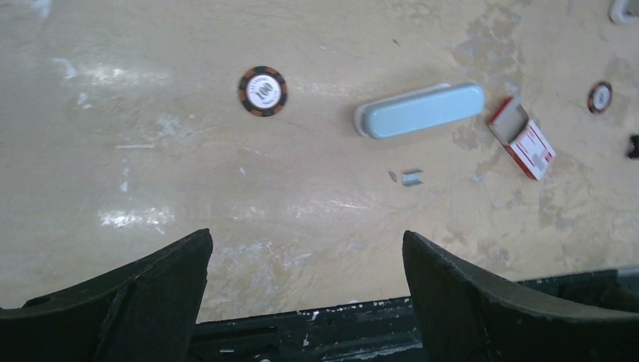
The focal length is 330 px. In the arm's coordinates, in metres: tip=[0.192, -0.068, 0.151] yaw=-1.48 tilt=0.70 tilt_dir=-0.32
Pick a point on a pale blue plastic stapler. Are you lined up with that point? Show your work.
Pale blue plastic stapler: at (420, 111)
Spot straight below the gripper: (260, 177)
Gap right in the image: about 0.124 m
Gap up in the image: about 0.058 m
Image right, in the arm's axes = (cos(yaw), sin(yaw)) = (cos(-1.48), sin(-1.48)) = (0.091, -0.996)
Image up, in the arm's axes = (-sin(yaw), cos(yaw)) = (0.996, 0.091)
Move = gap right * image right + gap up * image up = 0.124 * (0.091, -0.996) + 0.058 * (0.996, 0.091) = (0.069, -0.118) m
Goal = tip + move = (0.192, -0.068) + (0.069, -0.118) = (0.261, -0.186) m
Distance to move = sqrt(0.069^2 + (-0.118)^2) = 0.137 m
Lined up (within 0.02 m)? 0.137 >= 0.02, so no
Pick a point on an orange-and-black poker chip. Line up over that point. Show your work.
Orange-and-black poker chip: at (263, 90)
Spot straight below the gripper: (260, 177)
Gap right in the image: about 0.004 m
Gap up in the image: about 0.073 m
Image right, in the arm's axes = (cos(yaw), sin(yaw)) = (cos(-1.48), sin(-1.48)) = (0.091, -0.996)
Image up, in the arm's axes = (-sin(yaw), cos(yaw)) = (0.996, 0.091)
Move = gap right * image right + gap up * image up = 0.004 * (0.091, -0.996) + 0.073 * (0.996, 0.091) = (0.073, 0.003) m
Goal = tip + move = (0.192, -0.068) + (0.073, 0.003) = (0.265, -0.065) m
Distance to move = sqrt(0.073^2 + 0.003^2) = 0.073 m
Already lined up (within 0.02 m)? 0.073 >= 0.02, so no
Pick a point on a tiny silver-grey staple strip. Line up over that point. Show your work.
Tiny silver-grey staple strip: at (411, 178)
Spot straight below the gripper: (260, 177)
Gap right in the image: about 0.153 m
Gap up in the image: about -0.009 m
Image right, in the arm's axes = (cos(yaw), sin(yaw)) = (cos(-1.48), sin(-1.48)) = (0.091, -0.996)
Image up, in the arm's axes = (-sin(yaw), cos(yaw)) = (0.996, 0.091)
Move = gap right * image right + gap up * image up = 0.153 * (0.091, -0.996) + (-0.009) * (0.996, 0.091) = (0.005, -0.153) m
Goal = tip + move = (0.192, -0.068) + (0.005, -0.153) = (0.197, -0.221) m
Distance to move = sqrt(0.005^2 + (-0.153)^2) = 0.153 m
Already lined up (within 0.02 m)? 0.153 >= 0.02, so no
